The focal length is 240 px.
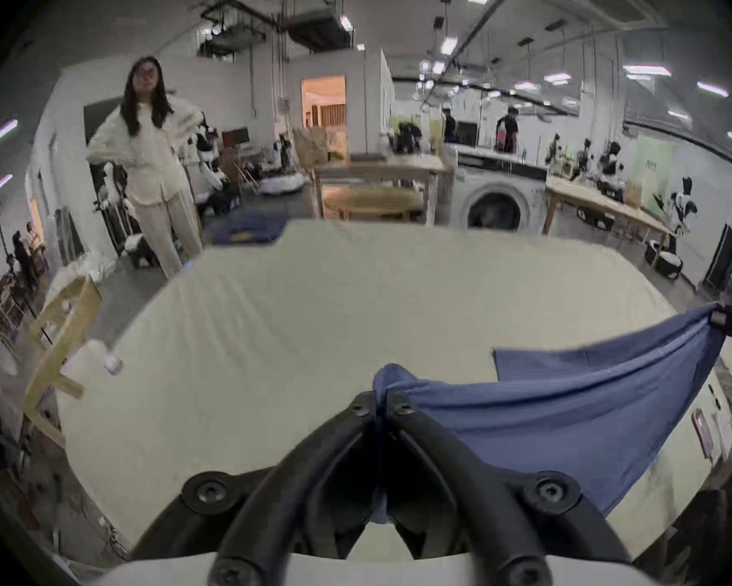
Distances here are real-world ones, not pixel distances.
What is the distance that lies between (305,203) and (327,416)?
10.116 ft

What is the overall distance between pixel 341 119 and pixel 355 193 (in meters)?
5.24

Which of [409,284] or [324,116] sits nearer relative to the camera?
[409,284]

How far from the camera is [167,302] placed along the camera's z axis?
53.9cm

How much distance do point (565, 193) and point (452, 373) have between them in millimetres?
1419

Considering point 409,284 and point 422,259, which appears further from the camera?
point 422,259

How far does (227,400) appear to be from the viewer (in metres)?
0.35

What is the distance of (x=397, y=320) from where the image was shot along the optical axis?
1.633ft

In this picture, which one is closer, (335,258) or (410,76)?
(335,258)

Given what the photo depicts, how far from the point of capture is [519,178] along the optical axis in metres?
1.06

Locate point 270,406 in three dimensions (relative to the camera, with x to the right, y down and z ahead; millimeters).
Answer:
(-156, 184, 345)

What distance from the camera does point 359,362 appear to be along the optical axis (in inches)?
16.40

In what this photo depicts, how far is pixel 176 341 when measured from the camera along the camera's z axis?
434 mm

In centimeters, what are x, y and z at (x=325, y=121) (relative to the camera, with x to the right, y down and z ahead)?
(-115.3, -465.8, 543.0)

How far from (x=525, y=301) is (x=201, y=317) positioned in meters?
0.82

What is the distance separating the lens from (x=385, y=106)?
199.09 inches

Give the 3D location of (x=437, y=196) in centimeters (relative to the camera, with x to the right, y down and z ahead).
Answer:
(44.9, -60.4, 138.5)

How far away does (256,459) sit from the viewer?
0.902 feet

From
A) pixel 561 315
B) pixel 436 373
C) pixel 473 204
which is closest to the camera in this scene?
pixel 436 373

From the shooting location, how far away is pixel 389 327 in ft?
1.58

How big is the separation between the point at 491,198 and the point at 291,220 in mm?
1095

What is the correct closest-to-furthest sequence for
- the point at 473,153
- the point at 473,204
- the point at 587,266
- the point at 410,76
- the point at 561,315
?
the point at 561,315
the point at 587,266
the point at 473,153
the point at 473,204
the point at 410,76

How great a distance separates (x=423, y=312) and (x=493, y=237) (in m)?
0.56
